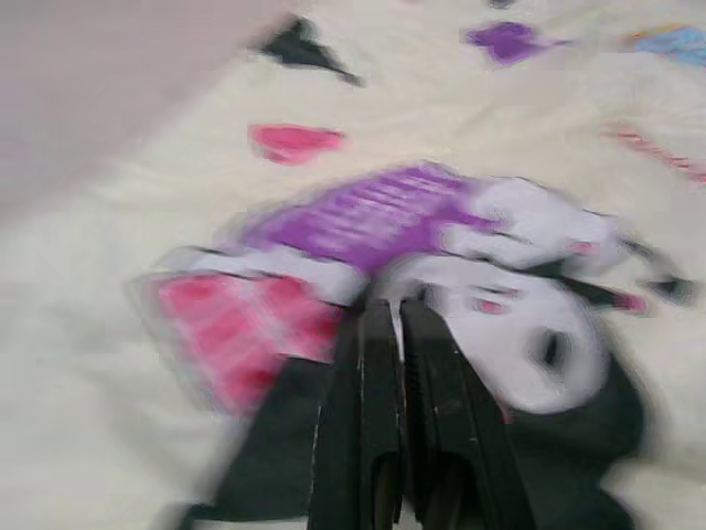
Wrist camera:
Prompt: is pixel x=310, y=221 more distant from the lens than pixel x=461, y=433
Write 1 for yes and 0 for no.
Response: 1

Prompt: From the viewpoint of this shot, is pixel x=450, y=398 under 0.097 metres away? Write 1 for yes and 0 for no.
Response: 1

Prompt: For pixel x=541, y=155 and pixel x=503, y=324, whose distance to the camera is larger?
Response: Pixel x=541, y=155

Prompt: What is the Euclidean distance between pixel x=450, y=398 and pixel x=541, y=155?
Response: 0.258 metres

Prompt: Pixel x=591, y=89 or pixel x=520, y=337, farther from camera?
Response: Pixel x=591, y=89

